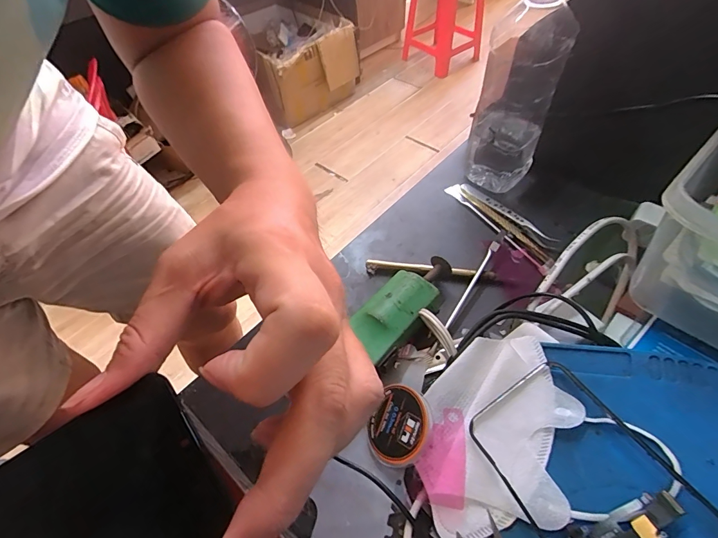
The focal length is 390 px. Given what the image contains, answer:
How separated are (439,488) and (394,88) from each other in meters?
2.17

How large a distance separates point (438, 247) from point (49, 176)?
40.2 cm

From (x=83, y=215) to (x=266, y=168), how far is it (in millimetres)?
320

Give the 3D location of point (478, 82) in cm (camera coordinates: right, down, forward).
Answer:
(57.2, -88.7, 185.2)

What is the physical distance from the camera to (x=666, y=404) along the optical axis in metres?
0.21

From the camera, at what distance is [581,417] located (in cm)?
22.2

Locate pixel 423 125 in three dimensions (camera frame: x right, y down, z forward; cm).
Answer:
(31.4, -70.4, 190.4)

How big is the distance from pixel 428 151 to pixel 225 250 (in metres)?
1.66

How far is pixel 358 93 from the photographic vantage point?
82.60 inches

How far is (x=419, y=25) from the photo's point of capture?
83.52 inches

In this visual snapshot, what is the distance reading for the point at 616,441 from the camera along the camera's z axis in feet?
0.69

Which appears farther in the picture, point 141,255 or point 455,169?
point 141,255

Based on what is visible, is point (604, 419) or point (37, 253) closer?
point (604, 419)

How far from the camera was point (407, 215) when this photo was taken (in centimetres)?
39.7

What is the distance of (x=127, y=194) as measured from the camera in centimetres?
47.7

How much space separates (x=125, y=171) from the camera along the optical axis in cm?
47.9

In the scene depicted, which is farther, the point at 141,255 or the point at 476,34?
the point at 476,34

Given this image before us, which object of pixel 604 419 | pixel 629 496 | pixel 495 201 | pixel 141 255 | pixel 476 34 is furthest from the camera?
pixel 476 34

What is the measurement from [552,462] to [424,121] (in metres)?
1.89

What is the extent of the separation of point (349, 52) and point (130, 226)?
1.67 m

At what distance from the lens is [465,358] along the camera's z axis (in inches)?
9.80

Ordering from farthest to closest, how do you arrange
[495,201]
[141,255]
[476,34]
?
[476,34], [141,255], [495,201]

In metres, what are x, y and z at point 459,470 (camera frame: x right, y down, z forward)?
(0.059, 0.118, 0.227)
